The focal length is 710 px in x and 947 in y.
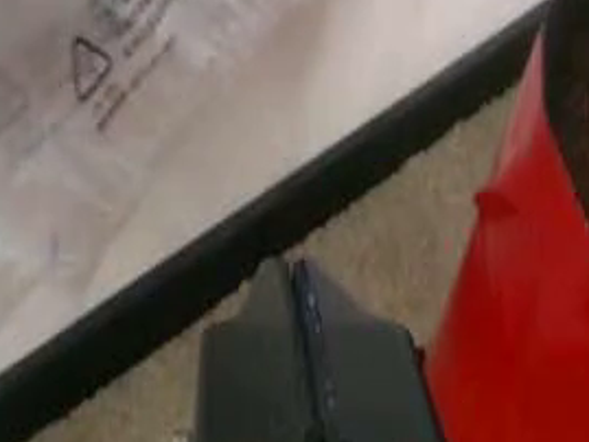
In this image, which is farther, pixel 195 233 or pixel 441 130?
pixel 441 130

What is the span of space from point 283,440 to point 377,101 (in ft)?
1.48

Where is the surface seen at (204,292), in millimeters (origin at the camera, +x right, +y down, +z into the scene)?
(-63, 38, 494)

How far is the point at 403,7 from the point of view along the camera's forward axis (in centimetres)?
50.3

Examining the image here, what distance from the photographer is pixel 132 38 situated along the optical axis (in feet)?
0.92

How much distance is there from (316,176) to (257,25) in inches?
7.74

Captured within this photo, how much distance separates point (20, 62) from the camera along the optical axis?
24.2 cm

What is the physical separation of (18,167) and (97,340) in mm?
214

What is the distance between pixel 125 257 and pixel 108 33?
0.615 feet

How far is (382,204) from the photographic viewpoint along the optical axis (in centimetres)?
56.3

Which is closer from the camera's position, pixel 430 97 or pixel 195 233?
pixel 195 233

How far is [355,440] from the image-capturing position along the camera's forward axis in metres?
0.10

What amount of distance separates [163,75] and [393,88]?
27.8cm

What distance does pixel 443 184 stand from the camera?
577 millimetres

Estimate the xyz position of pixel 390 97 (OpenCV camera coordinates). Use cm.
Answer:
(7.0, -6.8, 54.2)

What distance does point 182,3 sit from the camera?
29.9 centimetres

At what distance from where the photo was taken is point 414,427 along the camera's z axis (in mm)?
103

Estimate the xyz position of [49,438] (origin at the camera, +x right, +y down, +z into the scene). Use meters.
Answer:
(-0.162, 0.107, 0.448)

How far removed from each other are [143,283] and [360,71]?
0.608 ft

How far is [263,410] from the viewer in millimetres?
104
